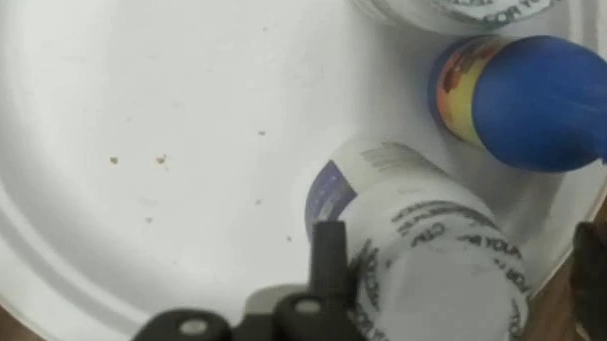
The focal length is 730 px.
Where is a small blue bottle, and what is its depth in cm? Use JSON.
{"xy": [529, 96], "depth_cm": 15.9}
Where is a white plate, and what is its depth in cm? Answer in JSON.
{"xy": [115, 21], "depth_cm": 21.7}
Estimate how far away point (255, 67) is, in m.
0.226
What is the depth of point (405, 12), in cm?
17.2
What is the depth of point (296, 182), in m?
0.235
